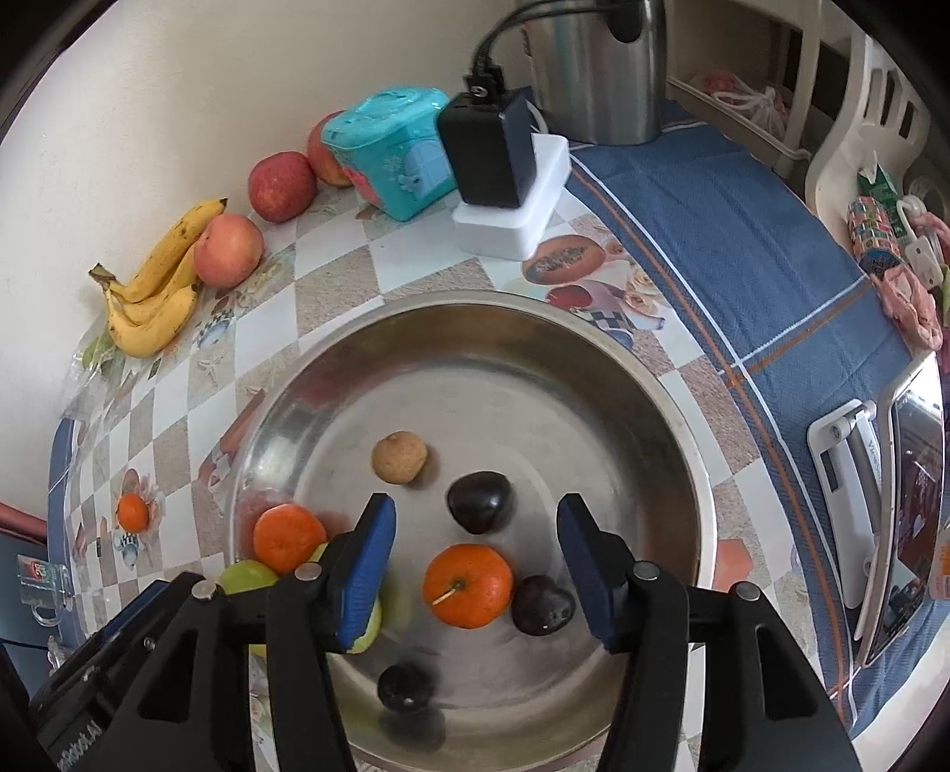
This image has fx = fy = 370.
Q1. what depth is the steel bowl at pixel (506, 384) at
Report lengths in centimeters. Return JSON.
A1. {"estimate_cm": 18.0}

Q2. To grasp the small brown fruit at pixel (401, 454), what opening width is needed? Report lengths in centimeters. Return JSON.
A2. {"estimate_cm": 2.4}

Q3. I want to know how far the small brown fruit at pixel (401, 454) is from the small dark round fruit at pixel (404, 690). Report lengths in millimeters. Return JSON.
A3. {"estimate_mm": 112}

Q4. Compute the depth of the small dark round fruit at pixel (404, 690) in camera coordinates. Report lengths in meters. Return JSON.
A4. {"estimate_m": 0.126}

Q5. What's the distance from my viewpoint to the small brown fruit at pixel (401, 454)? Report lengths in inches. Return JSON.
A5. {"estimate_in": 6.4}

